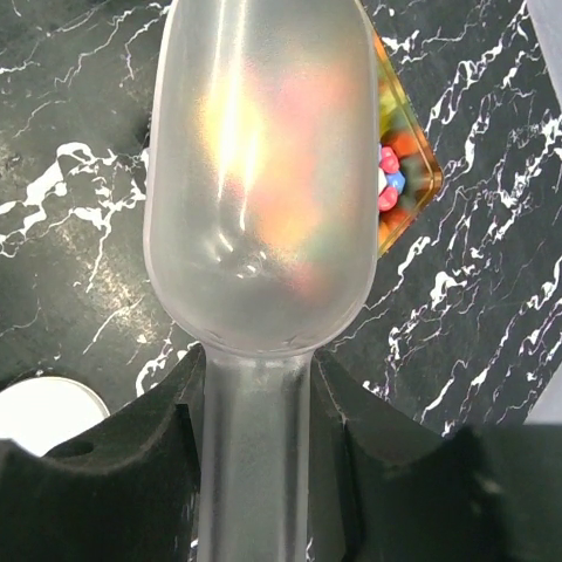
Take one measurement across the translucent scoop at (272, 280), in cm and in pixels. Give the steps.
Real span ≈ 5.6 cm
Endpoints: (152, 280), (370, 280)
Span in pixels = 370 - 152 = 218 px
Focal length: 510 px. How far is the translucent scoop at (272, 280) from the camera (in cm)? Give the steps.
Depth = focal length * real span / span in pixels = 510 * 5.6 / 218 = 13.1 cm
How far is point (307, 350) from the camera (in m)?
0.130
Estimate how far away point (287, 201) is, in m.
0.125
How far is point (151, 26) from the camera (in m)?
0.326
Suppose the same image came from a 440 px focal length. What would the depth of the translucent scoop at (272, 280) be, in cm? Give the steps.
Depth = focal length * real span / span in pixels = 440 * 5.6 / 218 = 11.3 cm
